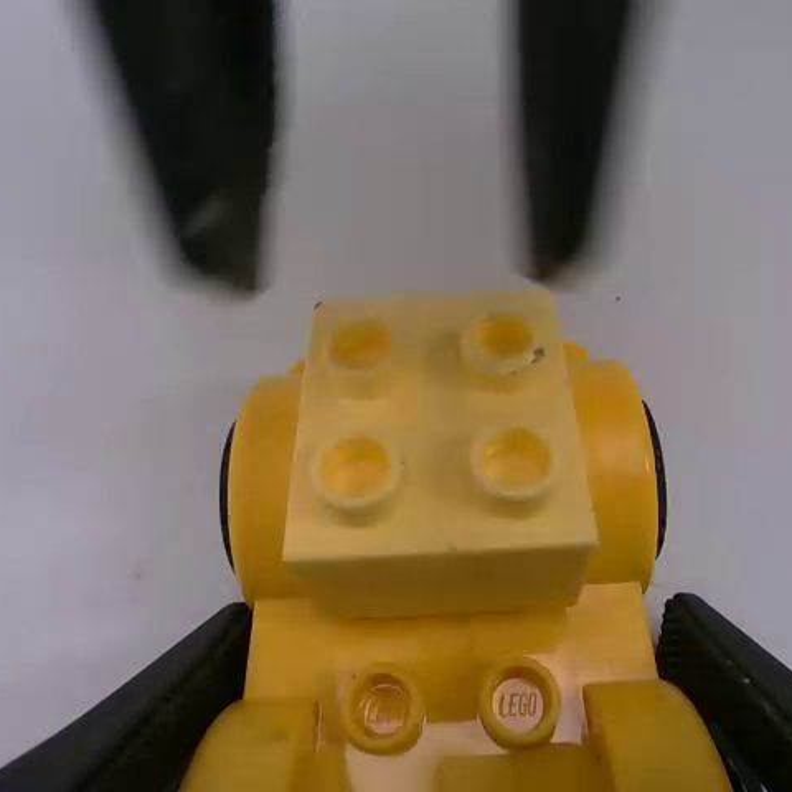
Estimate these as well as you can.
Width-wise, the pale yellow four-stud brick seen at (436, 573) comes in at 1.2 inches.
